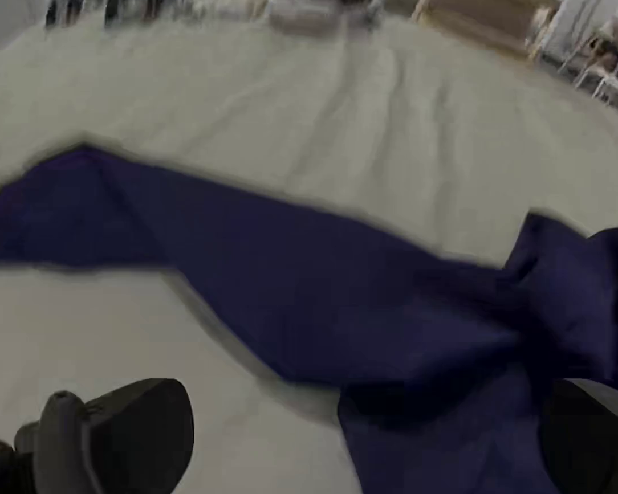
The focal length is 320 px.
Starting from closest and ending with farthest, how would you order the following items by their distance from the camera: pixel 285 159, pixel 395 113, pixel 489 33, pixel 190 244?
pixel 190 244
pixel 285 159
pixel 395 113
pixel 489 33

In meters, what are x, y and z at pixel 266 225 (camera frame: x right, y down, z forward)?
(-0.026, -0.013, 0.199)

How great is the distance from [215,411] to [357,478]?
73 millimetres

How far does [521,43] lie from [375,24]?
2.579 feet

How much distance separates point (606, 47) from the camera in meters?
1.452

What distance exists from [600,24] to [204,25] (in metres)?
3.667

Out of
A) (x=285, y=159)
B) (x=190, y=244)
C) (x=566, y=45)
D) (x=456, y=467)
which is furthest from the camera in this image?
(x=566, y=45)

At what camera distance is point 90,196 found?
21.3 cm

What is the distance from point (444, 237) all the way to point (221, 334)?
15.8 centimetres

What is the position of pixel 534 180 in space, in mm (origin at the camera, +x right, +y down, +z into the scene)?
(225, -67, 268)

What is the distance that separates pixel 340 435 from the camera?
0.454 ft

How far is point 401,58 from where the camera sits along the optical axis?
1.358 feet

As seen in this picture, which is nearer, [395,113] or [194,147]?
[194,147]

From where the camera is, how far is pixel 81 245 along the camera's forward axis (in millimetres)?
189

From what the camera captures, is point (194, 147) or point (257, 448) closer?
point (257, 448)

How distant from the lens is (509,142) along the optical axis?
304 millimetres

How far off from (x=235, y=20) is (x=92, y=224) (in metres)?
0.472

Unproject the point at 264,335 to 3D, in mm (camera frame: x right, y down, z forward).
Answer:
(-23, 44, 158)

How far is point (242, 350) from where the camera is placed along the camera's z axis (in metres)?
0.162

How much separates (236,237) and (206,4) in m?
0.578

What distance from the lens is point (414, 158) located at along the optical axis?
0.859 ft

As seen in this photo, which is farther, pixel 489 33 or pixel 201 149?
pixel 489 33

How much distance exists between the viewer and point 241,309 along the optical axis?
16.7 centimetres
